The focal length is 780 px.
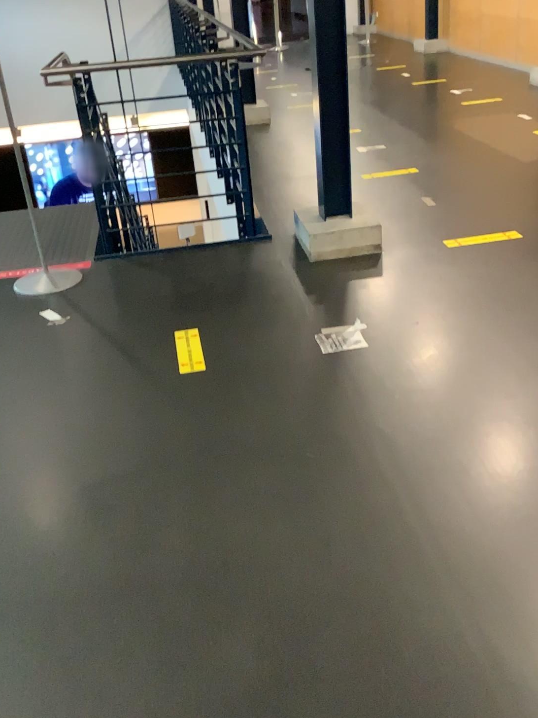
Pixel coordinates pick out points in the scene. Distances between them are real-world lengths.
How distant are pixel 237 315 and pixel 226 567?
1.60 m

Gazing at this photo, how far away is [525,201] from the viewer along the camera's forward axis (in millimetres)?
4578

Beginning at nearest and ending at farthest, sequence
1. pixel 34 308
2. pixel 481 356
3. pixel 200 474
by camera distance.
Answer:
pixel 200 474 < pixel 481 356 < pixel 34 308

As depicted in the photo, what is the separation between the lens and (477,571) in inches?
75.9

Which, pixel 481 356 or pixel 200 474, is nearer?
pixel 200 474

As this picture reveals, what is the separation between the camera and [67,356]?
3.23 metres

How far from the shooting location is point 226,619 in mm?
1862

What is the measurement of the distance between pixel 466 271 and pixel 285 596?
88.3 inches

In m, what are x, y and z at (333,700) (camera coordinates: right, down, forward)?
(0.13, 0.71, 1.63)

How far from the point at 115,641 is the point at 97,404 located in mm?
1158

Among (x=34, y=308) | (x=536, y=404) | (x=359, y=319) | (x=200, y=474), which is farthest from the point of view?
(x=34, y=308)

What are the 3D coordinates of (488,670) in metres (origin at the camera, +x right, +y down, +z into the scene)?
(0.47, 0.66, 1.66)

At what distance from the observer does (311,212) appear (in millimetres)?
4584

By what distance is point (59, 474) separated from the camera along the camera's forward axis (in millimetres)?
2470

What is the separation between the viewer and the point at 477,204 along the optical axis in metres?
4.64

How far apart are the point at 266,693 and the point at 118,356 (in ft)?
5.88

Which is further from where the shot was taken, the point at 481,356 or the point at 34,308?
the point at 34,308

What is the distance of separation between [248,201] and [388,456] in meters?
2.43

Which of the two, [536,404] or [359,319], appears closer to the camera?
[536,404]

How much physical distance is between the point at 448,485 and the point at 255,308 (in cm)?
151

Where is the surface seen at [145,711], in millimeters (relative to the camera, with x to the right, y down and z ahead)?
(-258, 735, 1648)

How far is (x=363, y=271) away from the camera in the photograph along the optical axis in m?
3.83

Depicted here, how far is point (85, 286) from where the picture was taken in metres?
3.98
